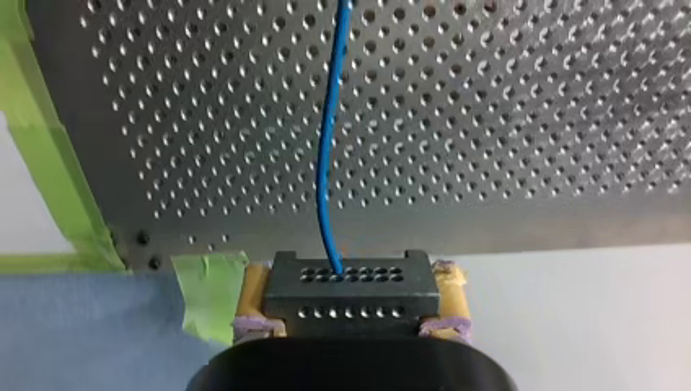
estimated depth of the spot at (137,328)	50.0 cm
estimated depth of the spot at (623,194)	41.2 cm
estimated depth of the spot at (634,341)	52.1 cm
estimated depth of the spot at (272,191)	40.6 cm
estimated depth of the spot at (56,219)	41.6 cm
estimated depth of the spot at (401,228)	43.1 cm
